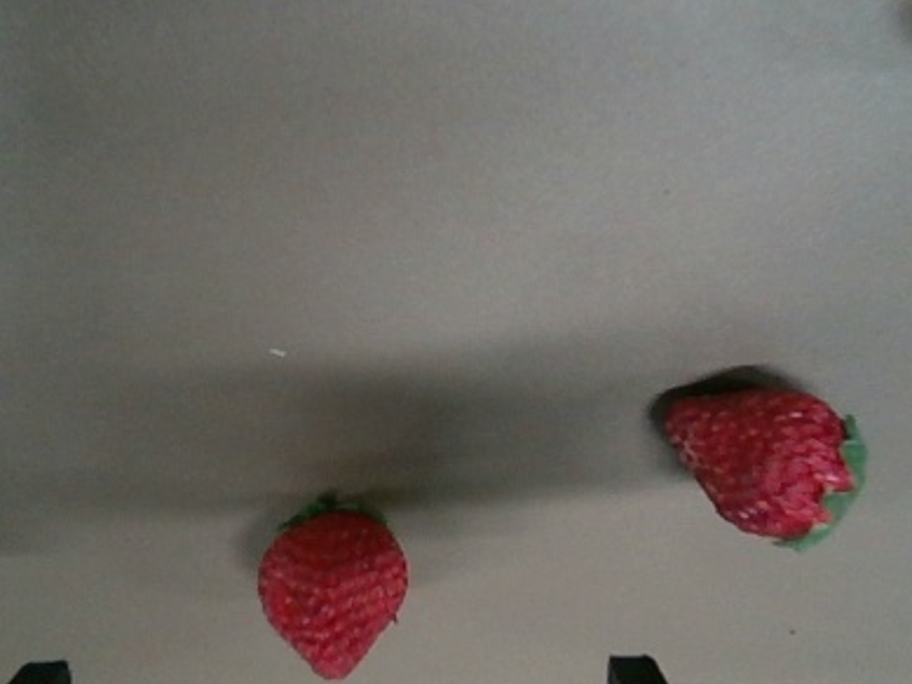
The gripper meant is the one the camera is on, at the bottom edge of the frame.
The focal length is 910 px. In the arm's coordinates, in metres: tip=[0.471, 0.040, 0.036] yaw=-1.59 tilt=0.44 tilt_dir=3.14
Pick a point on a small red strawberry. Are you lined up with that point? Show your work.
Small red strawberry: at (336, 565)
Where the gripper would land: (346, 564)
Offset right in the picture ~ -0.002 m
Offset up in the picture ~ 0.000 m
Picture right, in the arm's axes = (cos(yaw), sin(yaw)) = (cos(-1.59), sin(-1.59)) = (-0.019, -1.000)
Picture up, in the arm's axes = (-sin(yaw), cos(yaw)) = (1.000, -0.019)
Move = offset right * picture right + offset up * picture up = -0.002 * (-0.019, -1.000) + 0.000 * (1.000, -0.019) = (0.000, 0.002) m
New position = tip + move = (0.471, 0.040) + (0.000, 0.002) = (0.471, 0.042) m
Distance to move = sqrt(0.000**2 + 0.002**2) = 0.002 m
Lined up (within 0.02 m)? 0.002 < 0.02, so yes
